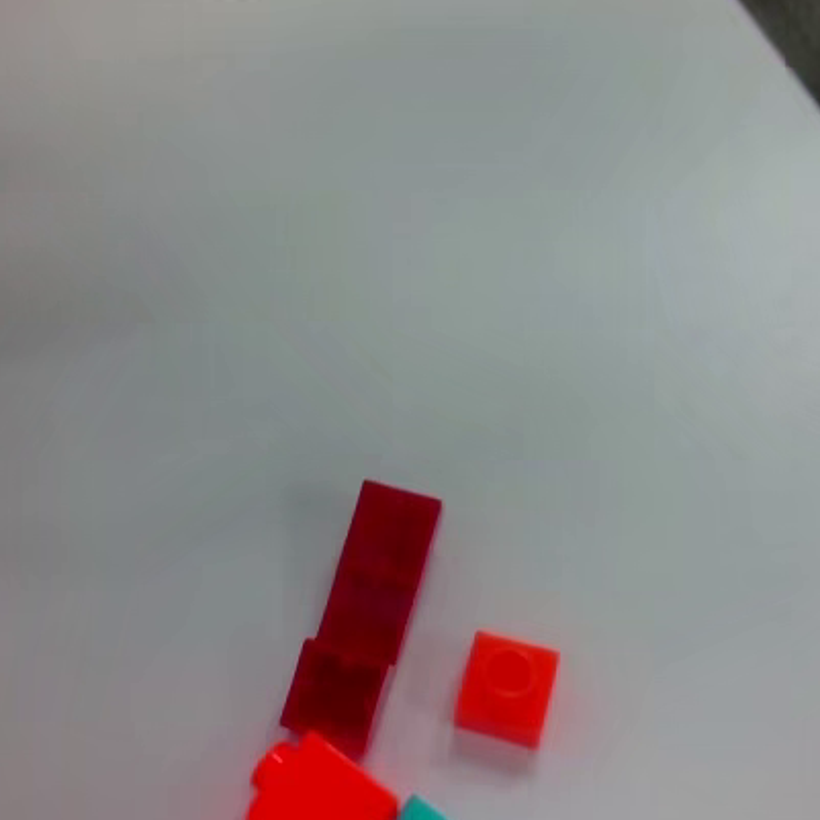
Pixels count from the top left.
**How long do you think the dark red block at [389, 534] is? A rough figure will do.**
3 centimetres

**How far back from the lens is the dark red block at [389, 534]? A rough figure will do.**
23 centimetres

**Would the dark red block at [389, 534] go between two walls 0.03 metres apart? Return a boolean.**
True

